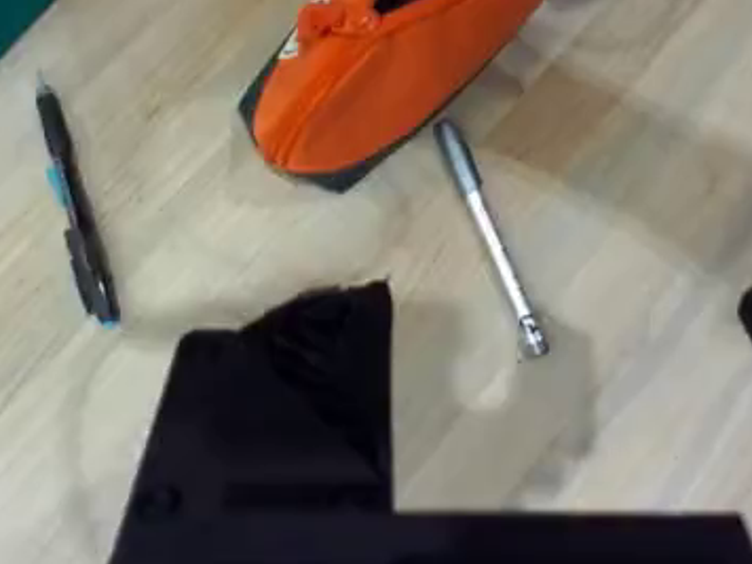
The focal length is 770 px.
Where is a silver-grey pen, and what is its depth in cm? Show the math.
Location: (453, 144)
Opposite edges: (444, 121), (538, 355)
Size in the image = sqrt((538 - 444)**2 + (355 - 121)**2) = 252 px
Physical size ~ 13.9 cm
Distance = focal length * physical size / size in the image = 770 * 13.9 / 252 = 42.5 cm
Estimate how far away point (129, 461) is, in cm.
39.3
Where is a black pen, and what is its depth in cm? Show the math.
Location: (64, 174)
Opposite edges: (41, 76), (105, 325)
Size in the image = sqrt((105 - 41)**2 + (325 - 76)**2) = 257 px
Physical size ~ 14.3 cm
Distance = focal length * physical size / size in the image = 770 * 14.3 / 257 = 42.8 cm
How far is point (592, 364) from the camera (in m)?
0.43
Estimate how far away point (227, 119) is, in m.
0.43
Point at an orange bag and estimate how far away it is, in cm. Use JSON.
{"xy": [415, 13], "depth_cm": 35.1}
